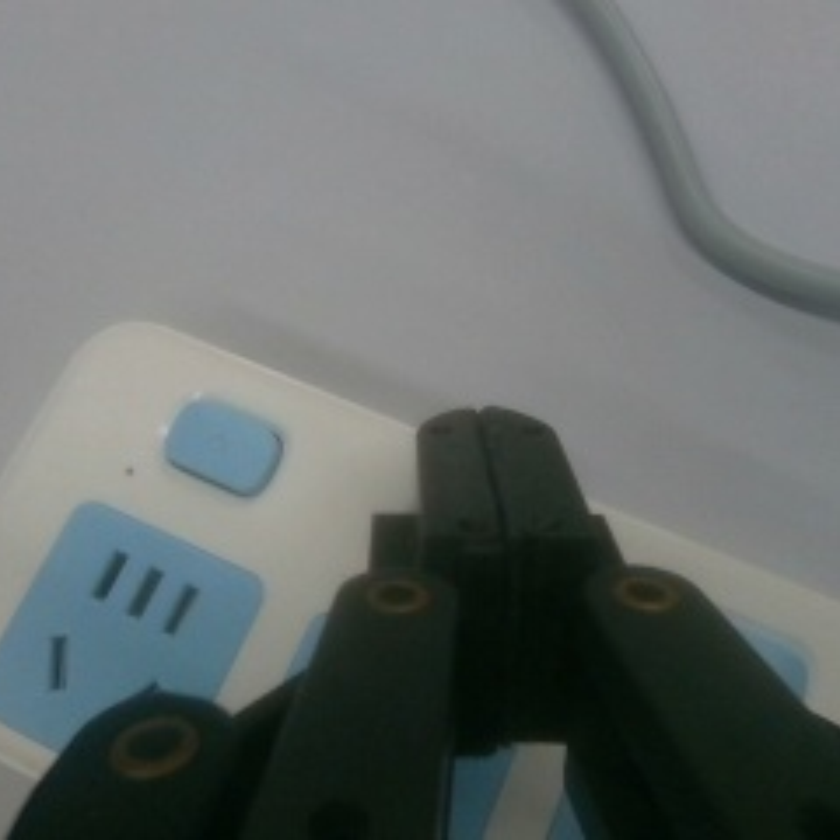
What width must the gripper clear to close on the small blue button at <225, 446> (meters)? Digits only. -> 0.012
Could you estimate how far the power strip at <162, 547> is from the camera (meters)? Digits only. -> 0.117
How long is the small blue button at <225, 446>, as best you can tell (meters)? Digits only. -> 0.019
